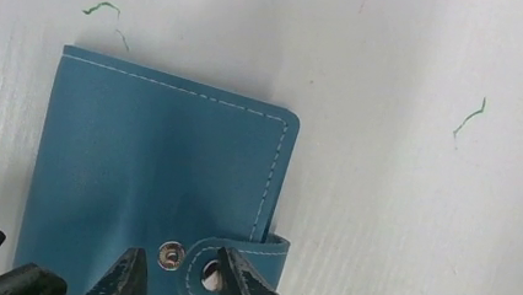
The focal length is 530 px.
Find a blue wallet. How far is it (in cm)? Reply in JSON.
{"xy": [165, 151], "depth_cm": 16.0}
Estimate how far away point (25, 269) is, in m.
0.113
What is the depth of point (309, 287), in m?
0.197
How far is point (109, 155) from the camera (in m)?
0.159
